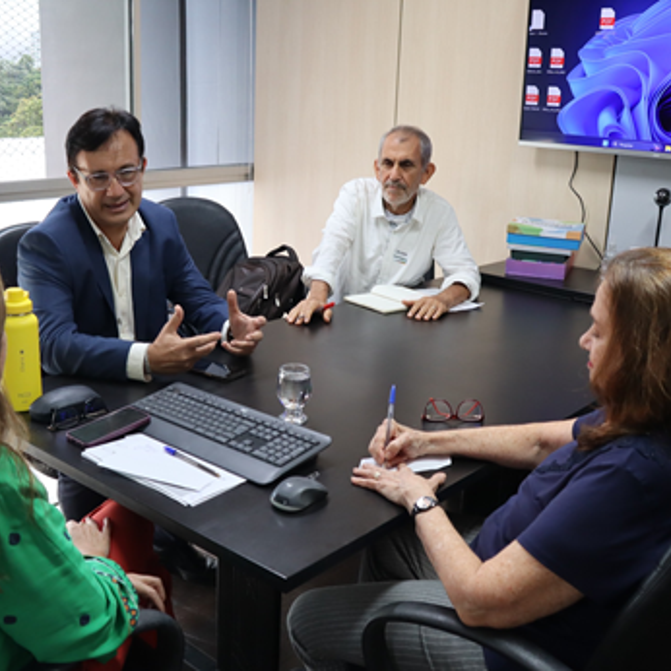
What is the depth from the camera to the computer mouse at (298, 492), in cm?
141.7
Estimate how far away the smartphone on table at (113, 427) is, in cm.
166.5
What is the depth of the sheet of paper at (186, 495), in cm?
145.6
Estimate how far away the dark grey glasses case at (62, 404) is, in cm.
172.1
